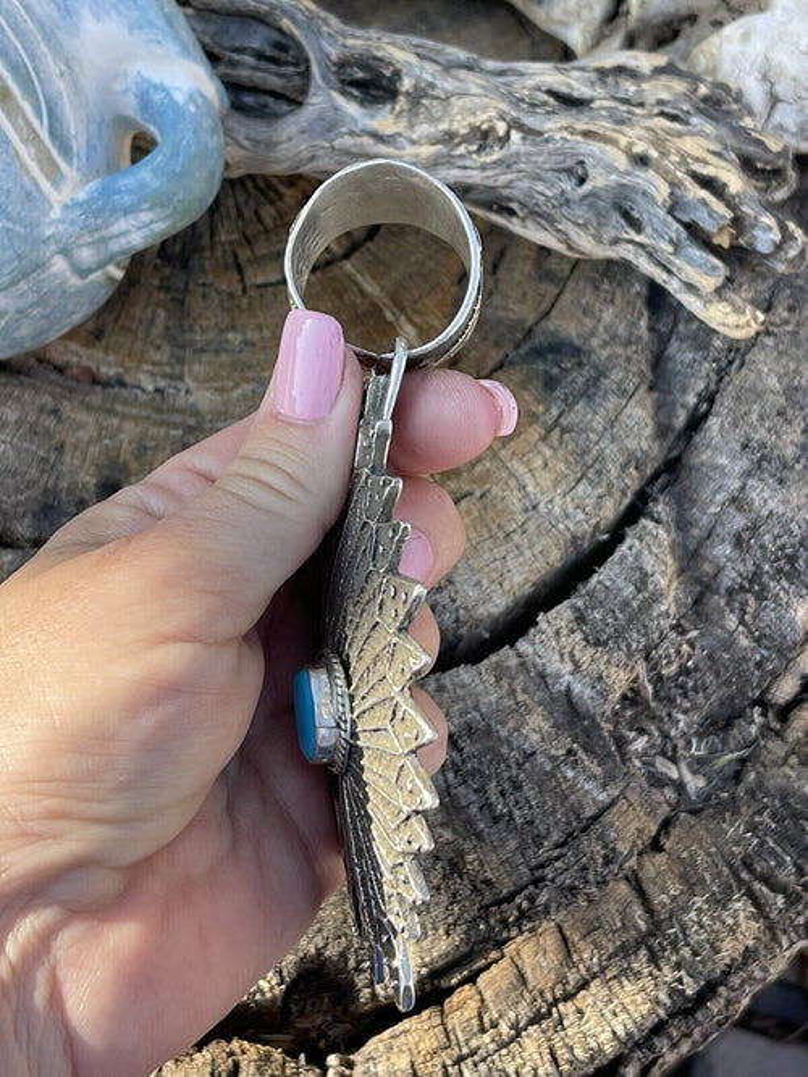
Q1. will need to grip the pottery handle seen at 151,178, how wide is it
(Unit: cm)
A1. roughly 1.6cm

Q2. Depth of the silver ring seen at 388,207 from the viewer (cm)?
A2. roughly 28.7cm

Q3. I'd like to know the width of the silver ring seen at 388,207. (Unit: cm)
A3. roughly 3.4cm

Q4. Tell me how far into the scene the pottery handle seen at 151,178 sits, measured from the camera. (Unit: cm)
A4. roughly 28.1cm

Q5. I'm curious how long the silver chief headdress pendant seen at 375,593 is. (Unit: cm)
A5. roughly 13.9cm

